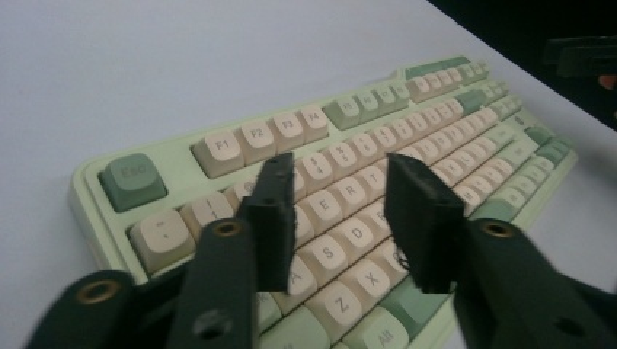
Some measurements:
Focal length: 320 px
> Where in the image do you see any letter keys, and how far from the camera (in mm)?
column 342, row 211, 151mm
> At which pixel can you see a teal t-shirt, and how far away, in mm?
This photo doesn't show any teal t-shirt.
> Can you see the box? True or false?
False
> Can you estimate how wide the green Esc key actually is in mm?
Best guess: 20mm.
